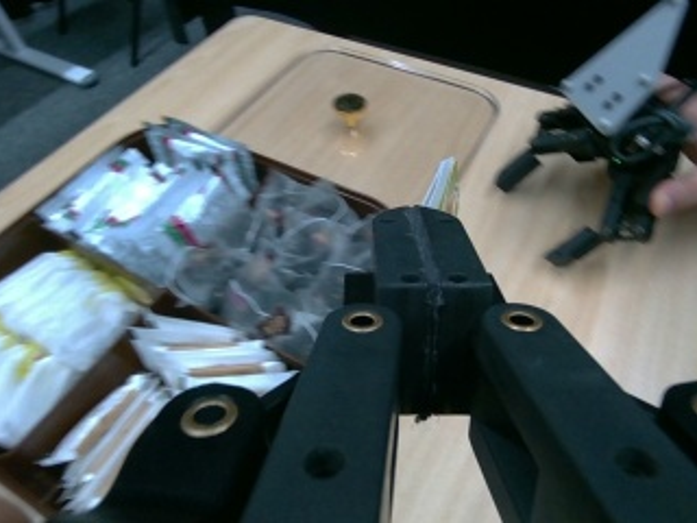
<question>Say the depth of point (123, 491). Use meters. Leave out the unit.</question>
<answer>0.05</answer>
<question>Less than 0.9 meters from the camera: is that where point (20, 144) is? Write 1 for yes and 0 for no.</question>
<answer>0</answer>
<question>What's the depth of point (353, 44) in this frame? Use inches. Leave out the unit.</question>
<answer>23</answer>
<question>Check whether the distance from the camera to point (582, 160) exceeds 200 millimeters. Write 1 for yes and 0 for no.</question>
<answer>1</answer>
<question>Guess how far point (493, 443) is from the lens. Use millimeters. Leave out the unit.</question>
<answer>79</answer>
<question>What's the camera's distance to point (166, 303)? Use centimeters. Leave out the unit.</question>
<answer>31</answer>
